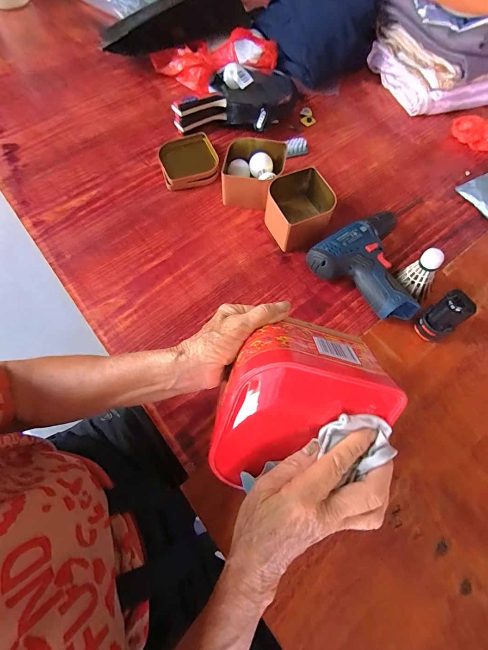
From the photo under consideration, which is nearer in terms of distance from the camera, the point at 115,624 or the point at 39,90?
the point at 115,624

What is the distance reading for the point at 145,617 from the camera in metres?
0.306

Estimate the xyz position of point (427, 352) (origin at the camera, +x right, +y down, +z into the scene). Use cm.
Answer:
(25.8, 3.8, 44.2)

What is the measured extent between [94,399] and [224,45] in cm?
76.3

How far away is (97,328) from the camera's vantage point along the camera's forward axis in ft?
1.490

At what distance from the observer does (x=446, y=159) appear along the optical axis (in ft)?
2.055

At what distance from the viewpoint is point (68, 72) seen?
2.284 ft

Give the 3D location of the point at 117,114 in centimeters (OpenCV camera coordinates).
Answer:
(-25.2, -42.0, 64.5)

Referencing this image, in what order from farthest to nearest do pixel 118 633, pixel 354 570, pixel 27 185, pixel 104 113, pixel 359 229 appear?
pixel 104 113, pixel 27 185, pixel 359 229, pixel 354 570, pixel 118 633

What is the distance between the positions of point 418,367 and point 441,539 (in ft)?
0.655

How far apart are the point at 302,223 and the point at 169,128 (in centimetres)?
37.4

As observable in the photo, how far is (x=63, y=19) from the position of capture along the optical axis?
0.827 meters

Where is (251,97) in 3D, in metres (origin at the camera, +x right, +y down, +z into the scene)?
(0.016, -0.442, 0.623)

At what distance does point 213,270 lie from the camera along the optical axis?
49.9 centimetres

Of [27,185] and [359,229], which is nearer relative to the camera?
[359,229]

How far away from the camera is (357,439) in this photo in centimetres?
25.2

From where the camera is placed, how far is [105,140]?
24.03 inches

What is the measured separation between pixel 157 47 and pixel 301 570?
0.977 meters

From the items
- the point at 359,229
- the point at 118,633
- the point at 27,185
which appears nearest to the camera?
the point at 118,633

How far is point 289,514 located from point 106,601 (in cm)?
17.3

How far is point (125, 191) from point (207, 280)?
239mm

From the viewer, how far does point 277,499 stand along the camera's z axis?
0.235 m

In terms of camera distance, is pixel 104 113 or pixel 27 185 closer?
pixel 27 185
